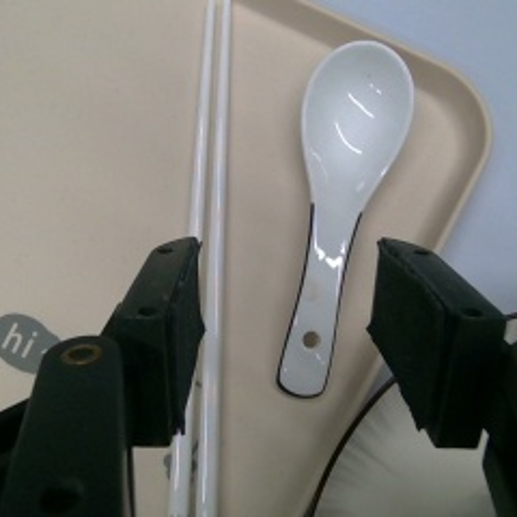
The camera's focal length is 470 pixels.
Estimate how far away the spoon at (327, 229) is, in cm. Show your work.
Physical size ≈ 13.6 cm
Opposite edges: (287, 390), (374, 41)
Apparent size = sqrt((374 - 287)^2 + (390 - 41)^2) = 360 px
Depth = focal length * physical size / apparent size = 470 * 13.6 / 360 = 17.8 cm
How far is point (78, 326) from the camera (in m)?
0.177
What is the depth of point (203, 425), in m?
0.164
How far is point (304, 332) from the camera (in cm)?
17.2
